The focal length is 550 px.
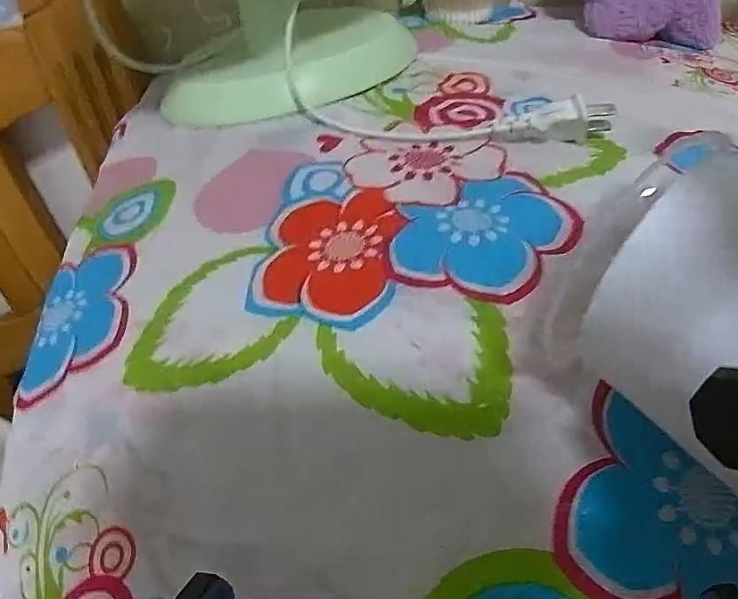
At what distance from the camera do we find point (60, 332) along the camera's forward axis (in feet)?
0.661

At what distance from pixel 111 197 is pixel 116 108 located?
174 millimetres

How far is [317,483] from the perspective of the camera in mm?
138

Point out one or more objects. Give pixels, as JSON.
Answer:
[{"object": "cup", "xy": [628, 212]}]

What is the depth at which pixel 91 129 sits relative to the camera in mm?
399

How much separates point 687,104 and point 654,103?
2.4 centimetres

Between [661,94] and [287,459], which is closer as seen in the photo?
[287,459]

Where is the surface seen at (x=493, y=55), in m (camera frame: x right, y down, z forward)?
(0.073, -0.164, 0.330)

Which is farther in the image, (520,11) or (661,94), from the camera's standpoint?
(520,11)

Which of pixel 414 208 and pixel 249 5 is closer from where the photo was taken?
pixel 414 208

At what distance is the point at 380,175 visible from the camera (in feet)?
0.773

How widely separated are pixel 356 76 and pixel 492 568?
10.82 inches

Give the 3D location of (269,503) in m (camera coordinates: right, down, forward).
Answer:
(-0.027, 0.052, 0.135)

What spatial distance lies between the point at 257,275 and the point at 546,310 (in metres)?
0.103

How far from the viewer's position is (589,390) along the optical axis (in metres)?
0.144

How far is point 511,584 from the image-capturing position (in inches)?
4.34

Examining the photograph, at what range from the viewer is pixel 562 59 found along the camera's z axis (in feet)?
1.058

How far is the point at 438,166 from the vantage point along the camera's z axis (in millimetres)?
234
